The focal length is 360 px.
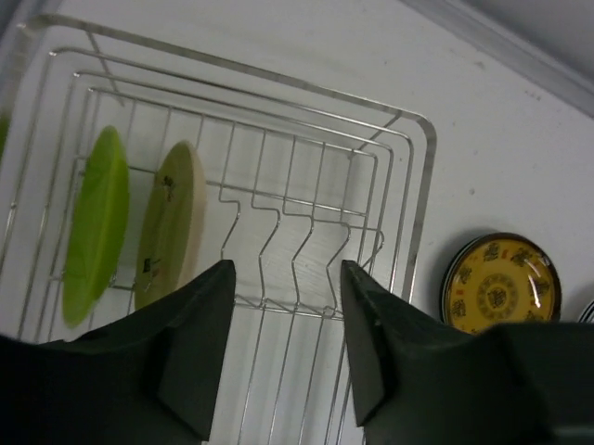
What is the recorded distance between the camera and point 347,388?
0.386 m

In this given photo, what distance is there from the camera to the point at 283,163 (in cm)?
37.7

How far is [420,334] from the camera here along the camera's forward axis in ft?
0.235

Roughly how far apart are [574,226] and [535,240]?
61mm

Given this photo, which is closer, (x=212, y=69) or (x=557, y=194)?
(x=212, y=69)

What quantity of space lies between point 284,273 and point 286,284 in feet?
0.035

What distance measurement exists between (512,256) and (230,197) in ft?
1.070

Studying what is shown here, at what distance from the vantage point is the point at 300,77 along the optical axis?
38.4cm

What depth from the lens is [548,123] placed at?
446 mm

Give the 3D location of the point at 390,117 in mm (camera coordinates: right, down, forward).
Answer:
(105, -115, 405)

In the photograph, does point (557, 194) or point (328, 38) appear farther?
point (557, 194)

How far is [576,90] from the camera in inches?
18.20

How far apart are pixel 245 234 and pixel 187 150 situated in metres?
0.133

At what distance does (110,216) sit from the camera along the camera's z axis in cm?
22.7

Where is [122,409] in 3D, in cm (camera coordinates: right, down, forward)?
(-2.9, 3.2, 6.1)

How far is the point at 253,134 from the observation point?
0.371 metres

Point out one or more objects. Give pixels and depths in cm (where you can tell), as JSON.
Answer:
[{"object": "yellow-brown patterned plate", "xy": [501, 287], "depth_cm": 41.2}, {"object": "wire dish rack", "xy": [420, 199]}]

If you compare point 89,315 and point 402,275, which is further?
point 402,275
